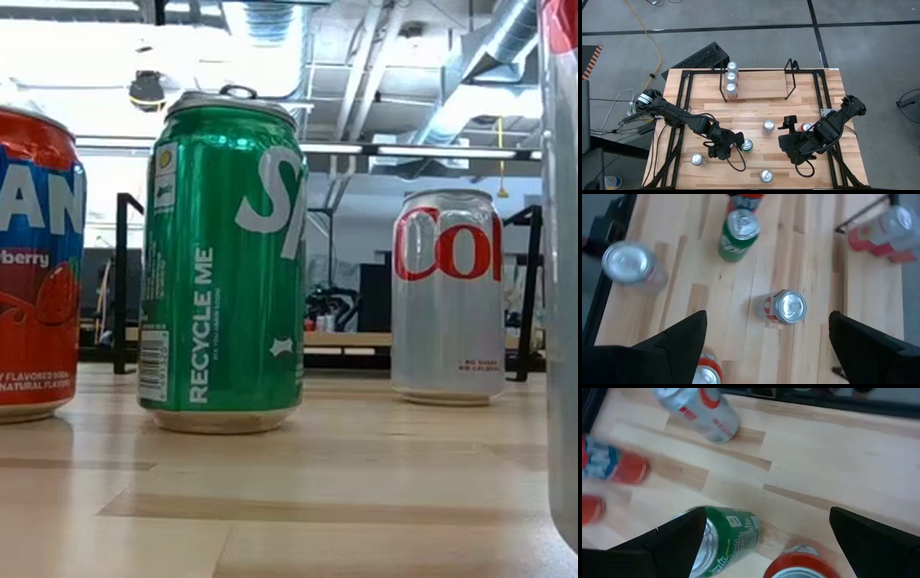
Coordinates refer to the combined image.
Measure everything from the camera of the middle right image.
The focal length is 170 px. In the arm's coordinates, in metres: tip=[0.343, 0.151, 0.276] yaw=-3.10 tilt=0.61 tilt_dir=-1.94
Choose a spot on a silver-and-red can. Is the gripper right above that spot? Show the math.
Silver-and-red can: at (785, 308)
Going straight down, the gripper lands at: (724, 322)
Offset right in the image ~ 0.090 m
Offset up in the image ~ 0.023 m
Image right, in the arm's axes = (cos(yaw), sin(yaw)) = (cos(-3.10), sin(-3.10)) = (-0.999, -0.042)
Image up, in the arm's axes = (-sin(yaw), cos(yaw)) = (0.042, -0.999)
Move = offset right * image right + offset up * image up = 0.090 * (-0.999, -0.042) + 0.023 * (0.042, -0.999) = (-0.089, -0.027) m
Goal = tip + move = (0.343, 0.151) + (-0.089, -0.027) = (0.254, 0.124) m
Distance to move = sqrt((-0.089)**2 + (-0.027)**2) = 0.093 m
Lined up (within 0.02 m)? 0.093 >= 0.02, so no
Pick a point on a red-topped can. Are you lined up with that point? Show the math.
Red-topped can: at (706, 375)
Going straight down, the gripper lands at: (724, 322)
Offset right in the image ~ -0.034 m
Offset up in the image ~ -0.073 m
Image right, in the arm's axes = (cos(yaw), sin(yaw)) = (cos(-3.10), sin(-3.10)) = (-0.999, -0.042)
Image up, in the arm's axes = (-sin(yaw), cos(yaw)) = (0.042, -0.999)
Move = offset right * image right + offset up * image up = -0.034 * (-0.999, -0.042) + (-0.073) * (0.042, -0.999) = (0.031, 0.074) m
Goal = tip + move = (0.343, 0.151) + (0.031, 0.074) = (0.374, 0.225) m
Distance to move = sqrt(0.031**2 + 0.074**2) = 0.080 m
Lined up (within 0.02 m)? 0.080 >= 0.02, so no
